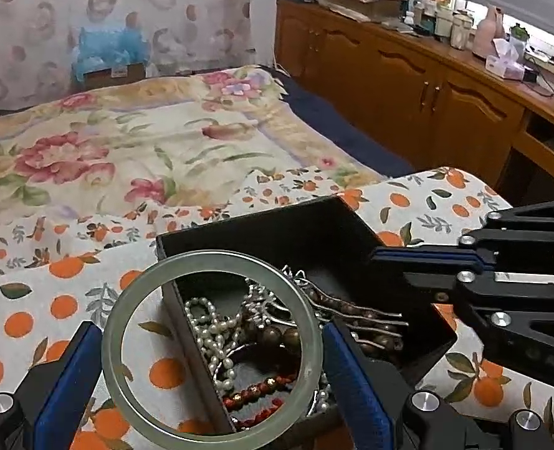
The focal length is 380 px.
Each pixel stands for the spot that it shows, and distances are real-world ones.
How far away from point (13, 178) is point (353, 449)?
0.937 metres

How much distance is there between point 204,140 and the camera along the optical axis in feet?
3.240

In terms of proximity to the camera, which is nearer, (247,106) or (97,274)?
(97,274)

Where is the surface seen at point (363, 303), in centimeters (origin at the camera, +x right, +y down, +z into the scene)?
(6.0, 5.3, 25.6)

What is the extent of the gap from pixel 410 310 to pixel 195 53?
6.546ft

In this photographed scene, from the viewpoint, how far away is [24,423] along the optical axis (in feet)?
0.204

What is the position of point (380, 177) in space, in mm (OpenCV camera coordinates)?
(265, -120, 947)

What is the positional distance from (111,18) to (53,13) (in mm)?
298

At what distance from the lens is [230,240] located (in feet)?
0.773

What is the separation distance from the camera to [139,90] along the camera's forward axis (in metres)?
1.177

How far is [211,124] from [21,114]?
2.130 ft

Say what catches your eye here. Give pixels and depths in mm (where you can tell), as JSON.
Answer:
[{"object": "bangle", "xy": [211, 353]}, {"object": "black box", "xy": [414, 297]}, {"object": "bed", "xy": [90, 178], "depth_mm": 804}]

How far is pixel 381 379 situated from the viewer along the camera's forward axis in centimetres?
9.0

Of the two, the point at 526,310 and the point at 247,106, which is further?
the point at 247,106

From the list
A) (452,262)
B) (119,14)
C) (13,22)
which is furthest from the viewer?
(119,14)

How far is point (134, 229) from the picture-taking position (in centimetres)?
67.2

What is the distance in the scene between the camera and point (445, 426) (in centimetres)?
6.9

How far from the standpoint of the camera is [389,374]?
0.092 metres
